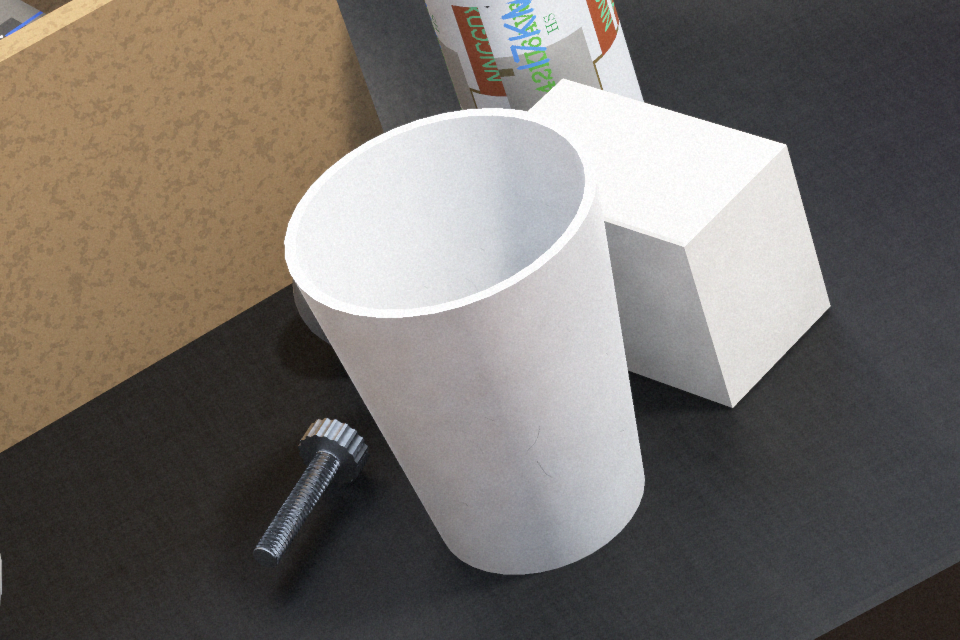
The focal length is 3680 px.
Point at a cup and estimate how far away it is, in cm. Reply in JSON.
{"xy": [497, 362], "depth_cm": 94.2}
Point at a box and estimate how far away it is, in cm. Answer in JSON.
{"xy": [697, 241], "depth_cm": 99.7}
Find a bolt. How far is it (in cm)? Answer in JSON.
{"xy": [325, 465], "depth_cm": 104.0}
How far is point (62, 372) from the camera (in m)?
1.103
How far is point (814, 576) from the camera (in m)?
0.971
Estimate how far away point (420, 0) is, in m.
1.230
